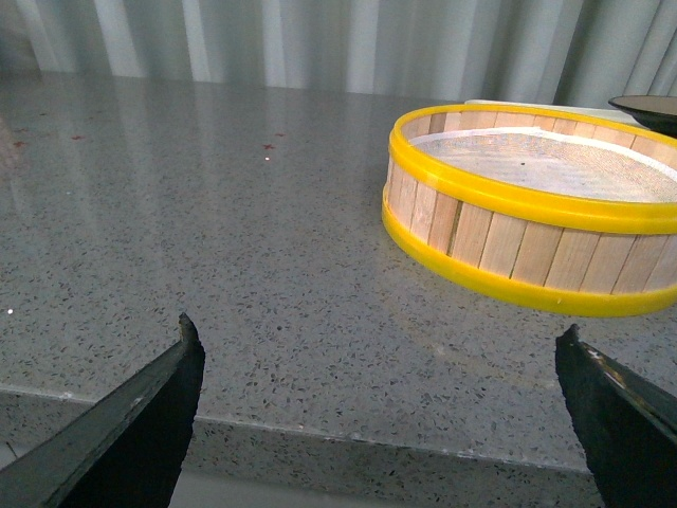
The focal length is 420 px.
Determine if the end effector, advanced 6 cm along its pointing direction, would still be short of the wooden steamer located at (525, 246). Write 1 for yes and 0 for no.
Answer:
1
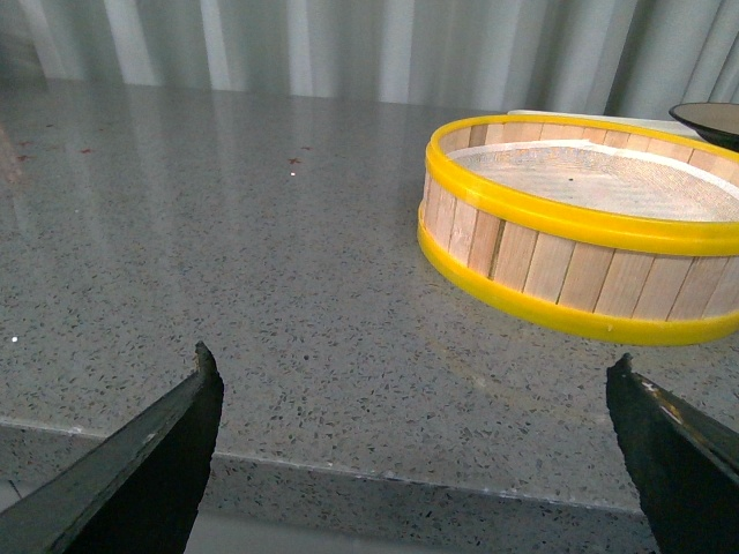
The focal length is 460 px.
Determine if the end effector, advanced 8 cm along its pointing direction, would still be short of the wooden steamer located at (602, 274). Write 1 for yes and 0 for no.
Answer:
1
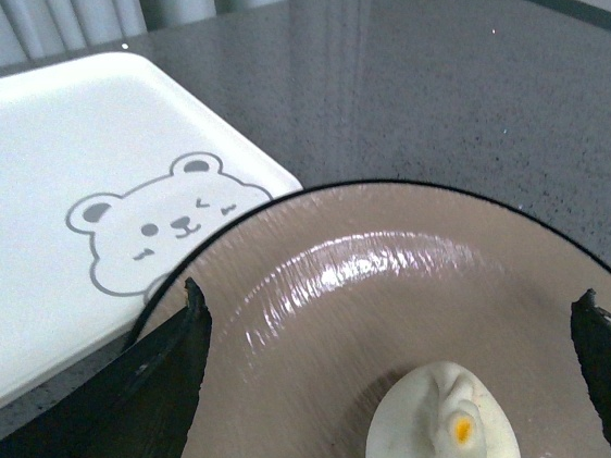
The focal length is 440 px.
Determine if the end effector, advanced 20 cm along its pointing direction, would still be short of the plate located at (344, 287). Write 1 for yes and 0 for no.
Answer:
0
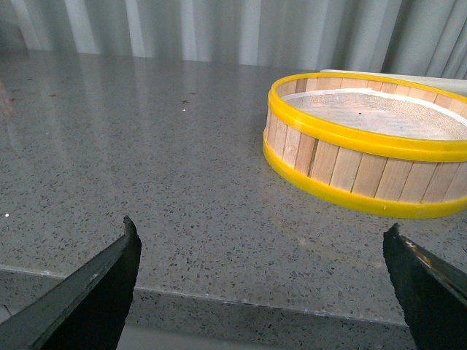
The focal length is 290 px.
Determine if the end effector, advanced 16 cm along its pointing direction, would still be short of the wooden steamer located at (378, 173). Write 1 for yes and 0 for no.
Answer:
0
